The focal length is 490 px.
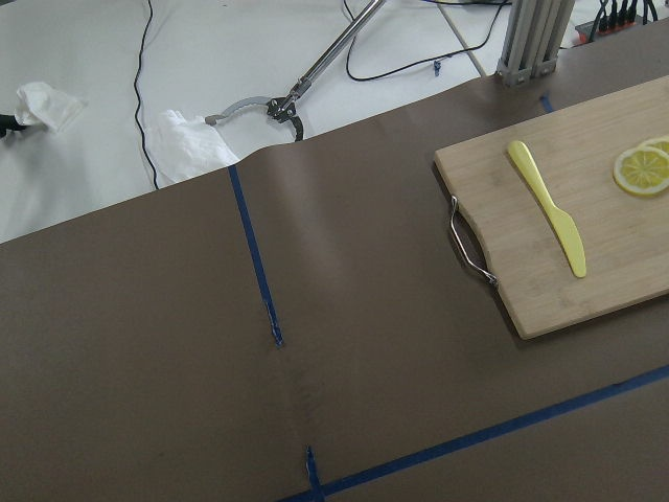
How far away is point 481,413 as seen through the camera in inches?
18.34

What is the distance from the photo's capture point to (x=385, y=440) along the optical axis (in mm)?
467

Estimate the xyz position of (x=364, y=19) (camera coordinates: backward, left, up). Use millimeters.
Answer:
(-809, -49, 390)

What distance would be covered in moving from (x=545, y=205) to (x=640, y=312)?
0.142 metres

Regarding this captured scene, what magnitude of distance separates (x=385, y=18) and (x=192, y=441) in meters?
0.748

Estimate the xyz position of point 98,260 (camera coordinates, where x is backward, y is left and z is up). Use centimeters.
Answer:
(-60.1, 29.2, -0.9)

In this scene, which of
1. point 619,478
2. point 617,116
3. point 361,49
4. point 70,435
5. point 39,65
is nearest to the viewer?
point 619,478

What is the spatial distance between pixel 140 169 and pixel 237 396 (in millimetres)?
443

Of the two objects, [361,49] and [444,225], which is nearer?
[444,225]

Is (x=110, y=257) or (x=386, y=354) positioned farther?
(x=110, y=257)

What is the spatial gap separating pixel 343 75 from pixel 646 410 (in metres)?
0.640

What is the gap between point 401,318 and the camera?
0.517 metres

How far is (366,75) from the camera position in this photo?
0.811 meters

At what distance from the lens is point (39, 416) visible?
1.722ft

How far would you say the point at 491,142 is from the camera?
22.69 inches

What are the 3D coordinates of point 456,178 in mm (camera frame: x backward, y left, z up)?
(-563, -140, 88)

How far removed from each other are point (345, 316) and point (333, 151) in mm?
222

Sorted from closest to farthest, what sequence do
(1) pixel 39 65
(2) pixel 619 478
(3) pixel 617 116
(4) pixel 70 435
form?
(2) pixel 619 478 < (4) pixel 70 435 < (3) pixel 617 116 < (1) pixel 39 65

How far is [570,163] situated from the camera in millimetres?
550

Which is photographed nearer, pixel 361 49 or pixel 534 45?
pixel 534 45

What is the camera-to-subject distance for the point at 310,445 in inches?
18.70

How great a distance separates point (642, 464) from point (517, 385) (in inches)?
4.74

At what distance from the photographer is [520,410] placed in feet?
1.517
